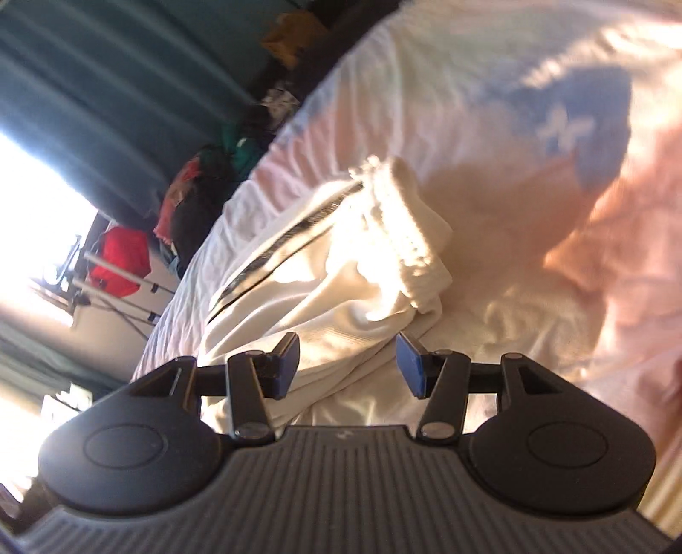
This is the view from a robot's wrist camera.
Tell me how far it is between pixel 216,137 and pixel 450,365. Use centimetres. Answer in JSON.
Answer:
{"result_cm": 165.3}
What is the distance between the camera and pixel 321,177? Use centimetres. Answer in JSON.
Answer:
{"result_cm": 48.9}
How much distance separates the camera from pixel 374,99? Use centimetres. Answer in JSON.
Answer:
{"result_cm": 49.7}
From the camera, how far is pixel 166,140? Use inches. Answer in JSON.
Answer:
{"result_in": 51.6}
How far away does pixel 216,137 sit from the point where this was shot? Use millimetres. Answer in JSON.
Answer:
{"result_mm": 1424}
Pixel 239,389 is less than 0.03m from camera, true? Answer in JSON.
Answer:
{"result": false}
